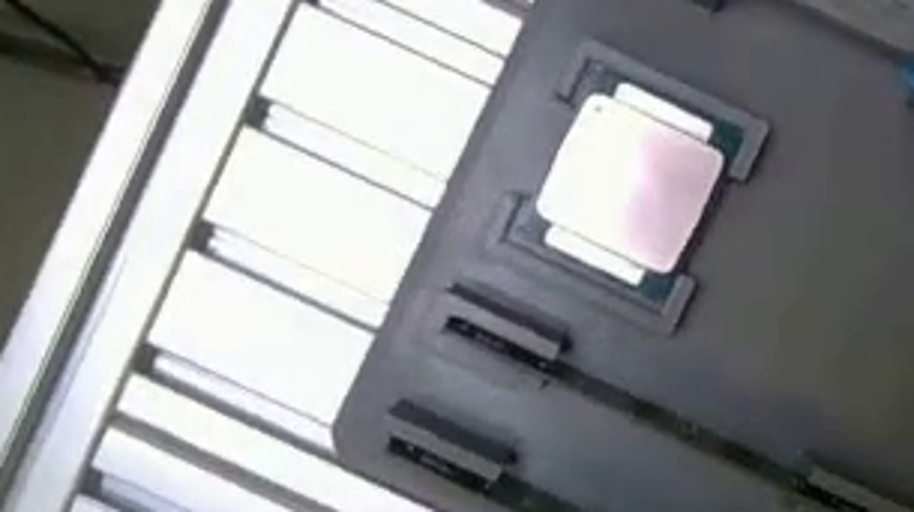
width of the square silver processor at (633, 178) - 4 centimeters
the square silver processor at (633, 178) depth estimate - 32 centimeters
